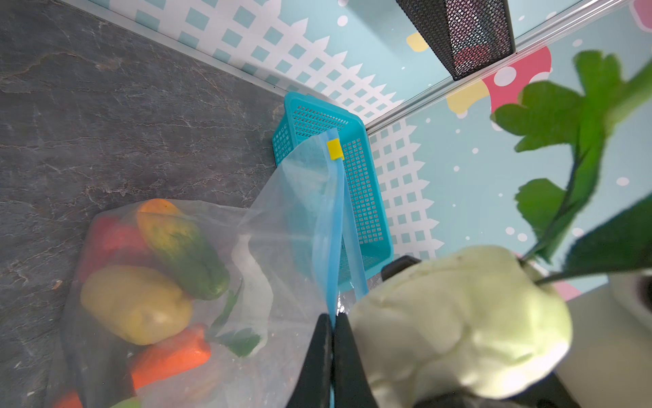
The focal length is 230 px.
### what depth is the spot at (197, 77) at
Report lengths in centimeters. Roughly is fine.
41 centimeters, roughly.

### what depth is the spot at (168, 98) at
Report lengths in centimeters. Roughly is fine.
36 centimeters, roughly.

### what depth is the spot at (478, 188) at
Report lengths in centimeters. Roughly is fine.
64 centimeters, roughly.

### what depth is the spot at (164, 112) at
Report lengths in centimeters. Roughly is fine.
35 centimeters, roughly.

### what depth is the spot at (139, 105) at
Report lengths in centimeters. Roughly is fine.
33 centimeters, roughly.

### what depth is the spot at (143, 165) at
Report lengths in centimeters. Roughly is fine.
32 centimeters, roughly.

